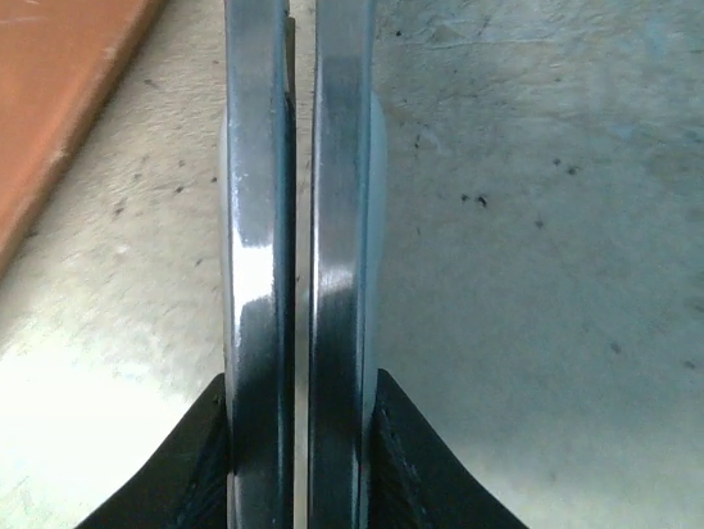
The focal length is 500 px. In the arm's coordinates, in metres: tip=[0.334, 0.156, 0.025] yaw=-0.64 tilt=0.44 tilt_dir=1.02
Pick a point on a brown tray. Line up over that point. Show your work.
Brown tray: at (16, 19)
Going straight down, the gripper lands at: (301, 397)
Error right in the picture ≈ -0.060 m
Error up in the picture ≈ 0.076 m
Picture right, in the arm's axes = (cos(yaw), sin(yaw)) = (cos(-0.64), sin(-0.64)) = (0.802, -0.597)
Picture up, in the arm's axes = (-sin(yaw), cos(yaw)) = (0.597, 0.802)
Move = error right * picture right + error up * picture up = -0.060 * (0.802, -0.597) + 0.076 * (0.597, 0.802) = (-0.003, 0.097) m
Target = tip + move = (0.334, 0.156) + (-0.003, 0.097) = (0.331, 0.253) m
Distance to move = sqrt((-0.003)^2 + 0.097^2) = 0.097 m
Lined up before the move (within 0.02 m)? 0.097 >= 0.02, so no
